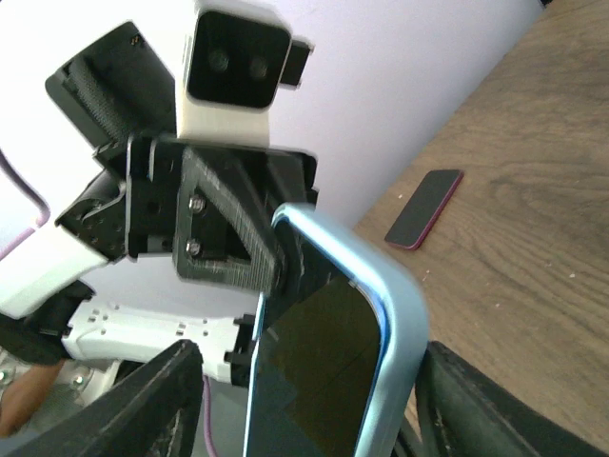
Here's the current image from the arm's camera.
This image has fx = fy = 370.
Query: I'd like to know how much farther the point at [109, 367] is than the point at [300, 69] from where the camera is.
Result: ~104.9 cm
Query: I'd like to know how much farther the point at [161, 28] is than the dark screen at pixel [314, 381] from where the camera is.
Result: ~46.4 cm
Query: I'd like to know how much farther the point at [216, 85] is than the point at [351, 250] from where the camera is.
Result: ~7.6 cm
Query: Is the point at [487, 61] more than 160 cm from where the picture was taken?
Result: no
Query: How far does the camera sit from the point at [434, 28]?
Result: ~67.9 cm
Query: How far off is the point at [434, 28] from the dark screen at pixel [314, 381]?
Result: ~74.7 cm
